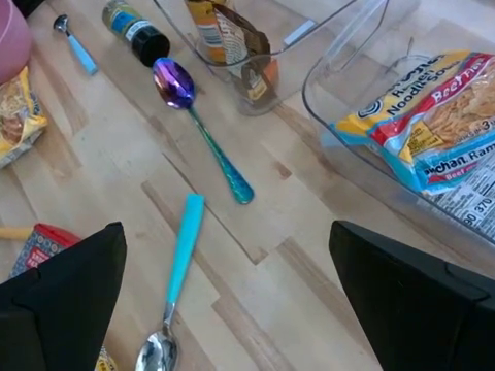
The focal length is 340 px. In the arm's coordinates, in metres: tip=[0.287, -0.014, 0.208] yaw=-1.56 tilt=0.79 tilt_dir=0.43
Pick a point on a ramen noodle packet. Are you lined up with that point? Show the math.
Ramen noodle packet: pixel (449, 113)
Going straight down, the gripper lands at: (309, 281)
Offset right in the picture ≈ 0.116 m
Offset up in the picture ≈ 0.113 m
Picture right, in the arm's axes = (cos(yaw), sin(yaw)) = (cos(-1.56), sin(-1.56)) = (0.011, -1.000)
Picture up, in the arm's axes = (-sin(yaw), cos(yaw)) = (1.000, 0.011)
Move = offset right × picture right + offset up × picture up = 0.116 × (0.011, -1.000) + 0.113 × (1.000, 0.011) = (0.114, -0.115) m
Goal = tip + move = (0.287, -0.014) + (0.114, -0.115) = (0.401, -0.129) m
Length of the move = √(0.114² + (-0.115)²) = 0.162 m
Lined up (within 0.02 m)? 0.162 ≥ 0.02, so no
